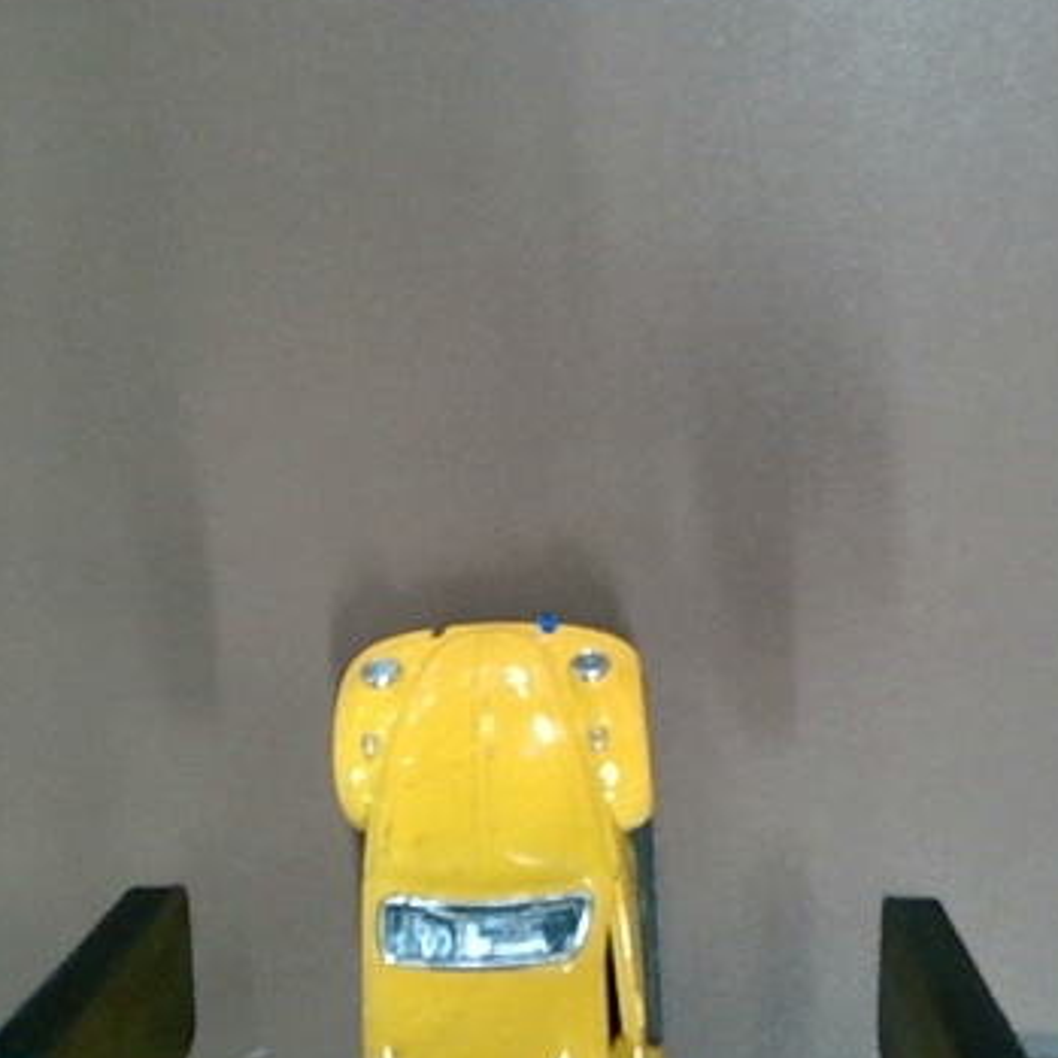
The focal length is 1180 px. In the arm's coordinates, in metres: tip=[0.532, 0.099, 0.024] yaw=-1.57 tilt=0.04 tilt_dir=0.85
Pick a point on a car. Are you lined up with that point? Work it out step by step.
Car: pixel (504, 929)
Going straight down, the gripper lands at: (546, 917)
Gap right in the image ~ -0.006 m
Gap up in the image ~ -0.001 m
Image right, in the arm's axes = (cos(yaw), sin(yaw)) = (cos(-1.57), sin(-1.57)) = (0.001, -1.000)
Image up, in the arm's axes = (-sin(yaw), cos(yaw)) = (1.000, 0.001)
Move = gap right * image right + gap up * image up = -0.006 * (0.001, -1.000) + (-0.001) * (1.000, 0.001) = (-0.001, 0.006) m
Goal = tip + move = (0.532, 0.099) + (-0.001, 0.006) = (0.531, 0.105) m
Length of the move = sqrt((-0.001)**2 + 0.006**2) = 0.006 m
Lined up (within 0.02 m)? 0.006 < 0.02, so yes
